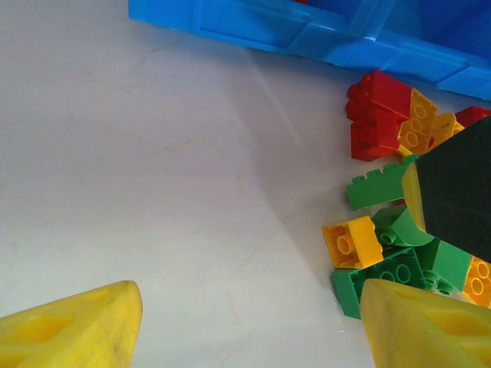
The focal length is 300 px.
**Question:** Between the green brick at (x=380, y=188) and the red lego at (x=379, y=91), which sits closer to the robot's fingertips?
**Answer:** the green brick

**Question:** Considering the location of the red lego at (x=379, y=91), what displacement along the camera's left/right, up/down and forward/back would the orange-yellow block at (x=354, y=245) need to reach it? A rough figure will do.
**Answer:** right: 3 centimeters, up: 11 centimeters and forward: 4 centimeters

